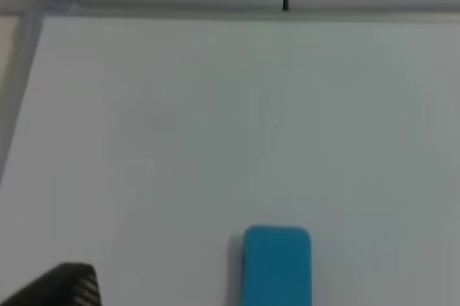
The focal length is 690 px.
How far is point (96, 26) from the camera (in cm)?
60.2
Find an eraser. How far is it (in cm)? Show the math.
Location: (275, 297)
Endpoints: (239, 298), (312, 298)
Apparent span = 312 - 239 = 73 px
Actual span ~ 4.5 cm
Depth = focal length * actual span / apparent span = 690 * 4.5 / 73 = 42.5 cm
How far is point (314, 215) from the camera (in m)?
0.498
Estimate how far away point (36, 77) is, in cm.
55.8
